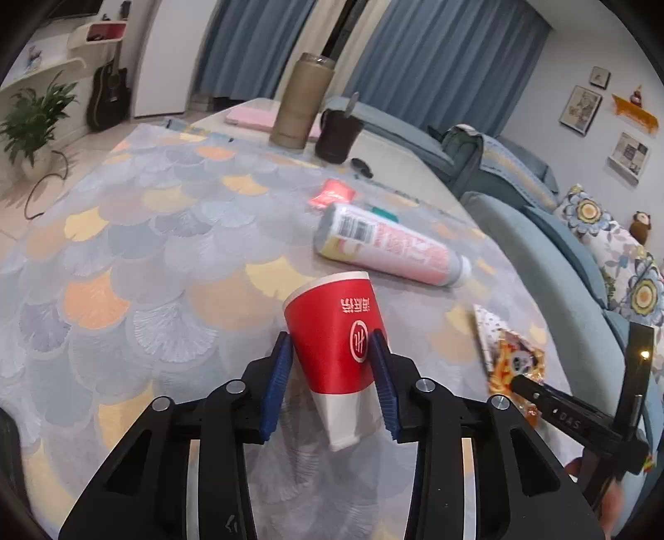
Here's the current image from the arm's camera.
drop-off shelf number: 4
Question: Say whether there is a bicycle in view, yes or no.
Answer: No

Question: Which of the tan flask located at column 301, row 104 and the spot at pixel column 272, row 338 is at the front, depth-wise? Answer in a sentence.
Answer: The spot at pixel column 272, row 338 is in front.

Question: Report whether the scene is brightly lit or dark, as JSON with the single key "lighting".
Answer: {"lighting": "bright"}

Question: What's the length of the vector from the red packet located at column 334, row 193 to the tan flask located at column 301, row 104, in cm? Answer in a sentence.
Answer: They're about 21 centimeters apart.

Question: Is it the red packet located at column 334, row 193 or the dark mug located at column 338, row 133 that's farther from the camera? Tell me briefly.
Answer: Probably the dark mug.

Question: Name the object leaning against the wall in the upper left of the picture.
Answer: a black guitar

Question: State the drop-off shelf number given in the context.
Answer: 4

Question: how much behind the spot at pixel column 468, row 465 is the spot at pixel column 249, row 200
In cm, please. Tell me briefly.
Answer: Around 13 centimeters deeper.

